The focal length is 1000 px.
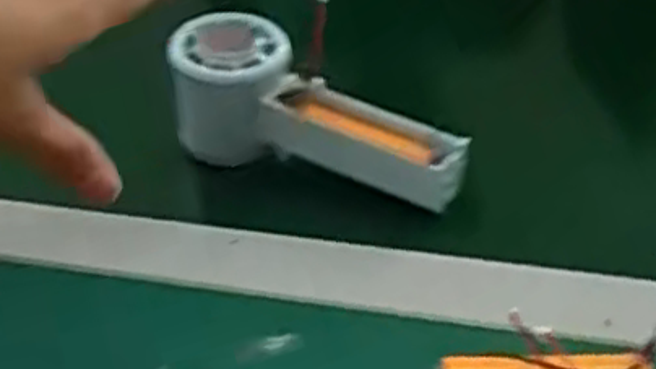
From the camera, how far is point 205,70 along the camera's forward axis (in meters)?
0.47

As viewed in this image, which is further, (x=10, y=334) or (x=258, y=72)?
(x=258, y=72)

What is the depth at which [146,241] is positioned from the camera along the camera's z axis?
17.83 inches

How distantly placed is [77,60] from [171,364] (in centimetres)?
14.2

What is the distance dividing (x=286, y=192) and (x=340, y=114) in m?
0.07

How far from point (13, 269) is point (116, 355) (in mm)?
71

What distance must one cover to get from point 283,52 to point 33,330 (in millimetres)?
180

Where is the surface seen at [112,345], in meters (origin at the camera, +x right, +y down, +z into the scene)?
(-0.088, 0.066, 0.403)

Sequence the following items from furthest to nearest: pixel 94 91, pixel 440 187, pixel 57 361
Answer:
pixel 440 187 > pixel 57 361 > pixel 94 91

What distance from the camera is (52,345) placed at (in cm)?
40.3

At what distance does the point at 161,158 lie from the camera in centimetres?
46.1

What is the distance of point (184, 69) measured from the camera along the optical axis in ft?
1.56

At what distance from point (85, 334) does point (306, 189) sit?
0.15 m

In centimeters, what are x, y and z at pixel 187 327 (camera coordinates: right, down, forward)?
(-5.8, 5.9, 41.0)

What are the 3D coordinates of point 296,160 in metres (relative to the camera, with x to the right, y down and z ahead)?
(-0.017, -0.012, 0.510)

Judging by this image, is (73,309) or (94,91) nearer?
(94,91)

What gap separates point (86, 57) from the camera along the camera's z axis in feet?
1.03

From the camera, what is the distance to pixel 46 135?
288 mm

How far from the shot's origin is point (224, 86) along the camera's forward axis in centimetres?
48.0

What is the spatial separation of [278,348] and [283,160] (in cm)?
13.3

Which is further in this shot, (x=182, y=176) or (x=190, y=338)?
(x=182, y=176)

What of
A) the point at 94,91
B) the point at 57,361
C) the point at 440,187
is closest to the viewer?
the point at 94,91

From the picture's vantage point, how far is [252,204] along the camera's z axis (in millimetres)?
528
